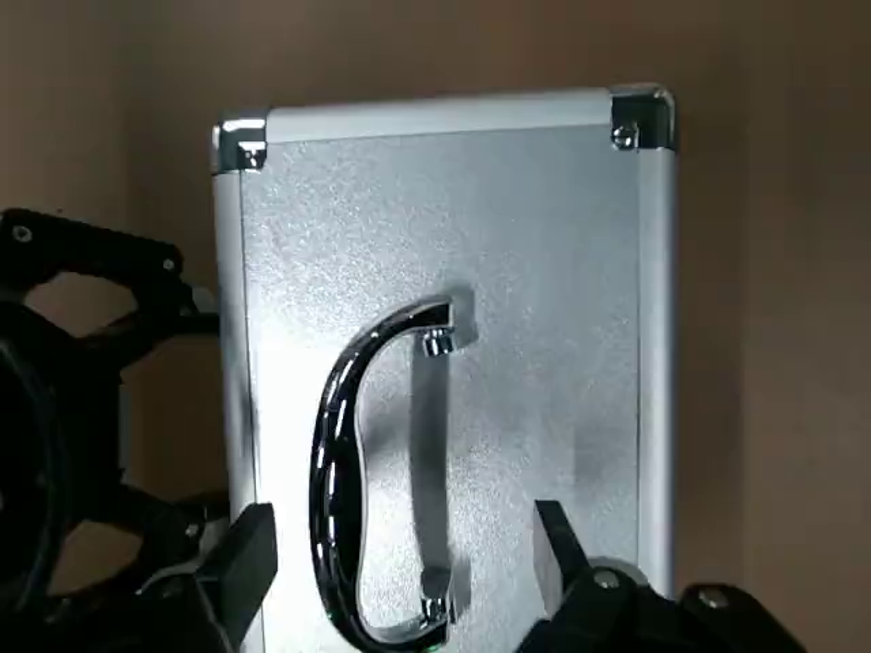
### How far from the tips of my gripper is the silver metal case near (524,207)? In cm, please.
It measures 10.3 centimeters.

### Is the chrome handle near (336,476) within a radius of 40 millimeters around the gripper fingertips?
Yes

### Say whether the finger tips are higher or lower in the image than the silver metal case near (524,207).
In the image, the finger tips appear lower than the silver metal case near (524,207).

